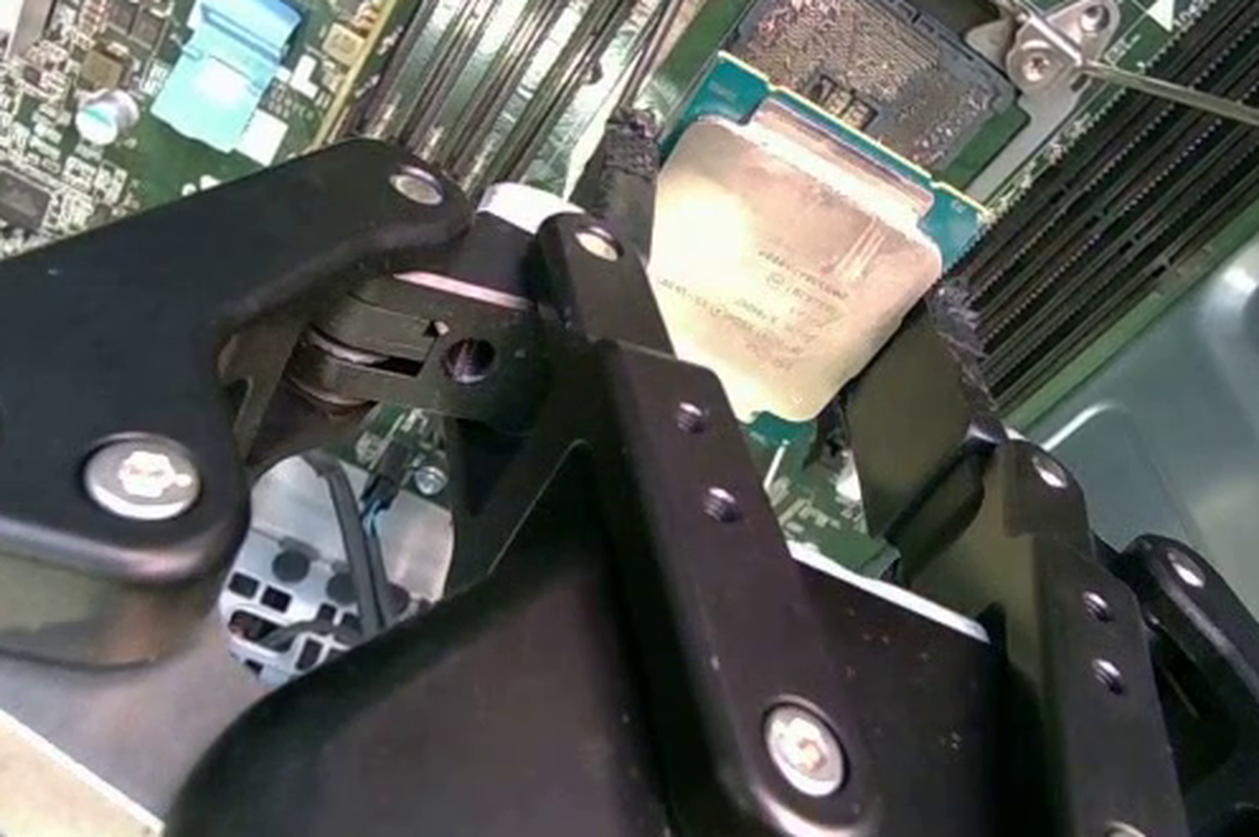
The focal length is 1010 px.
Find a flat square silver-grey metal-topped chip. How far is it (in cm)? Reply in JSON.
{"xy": [788, 262], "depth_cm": 14.4}
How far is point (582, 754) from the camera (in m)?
0.062
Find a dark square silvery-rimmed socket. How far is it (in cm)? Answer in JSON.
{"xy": [889, 44], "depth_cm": 18.8}
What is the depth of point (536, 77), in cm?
19.5
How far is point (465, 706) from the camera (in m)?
0.060
